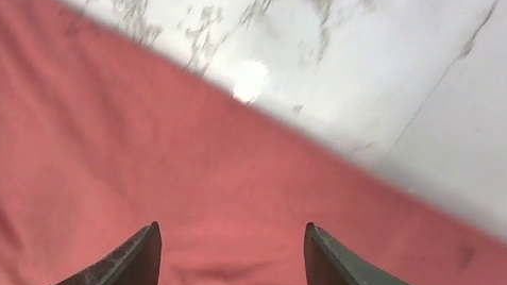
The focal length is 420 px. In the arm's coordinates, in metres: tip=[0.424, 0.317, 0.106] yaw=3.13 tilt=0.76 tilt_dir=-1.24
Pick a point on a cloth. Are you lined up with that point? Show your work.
Cloth: at (66, 137)
Where the gripper would land if lowered vertically: (281, 191)
Error right in the picture ≈ -0.145 m
Error up in the picture ≈ 0.028 m
Picture right, in the arm's axes = (cos(yaw), sin(yaw)) = (cos(3.13), sin(3.13)) = (-1.000, 0.012)
Picture up, in the arm's axes = (-sin(yaw), cos(yaw)) = (-0.012, -1.000)
Move = error right * picture right + error up * picture up = -0.145 * (-1.000, 0.012) + 0.028 * (-0.012, -1.000) = (0.145, -0.030) m
Target = tip + move = (0.424, 0.317) + (0.145, -0.030) = (0.569, 0.287) m
Length of the move = sqrt(0.145^2 + (-0.030)^2) = 0.148 m
Lined up (within 0.02 m)? 0.148 >= 0.02, so no
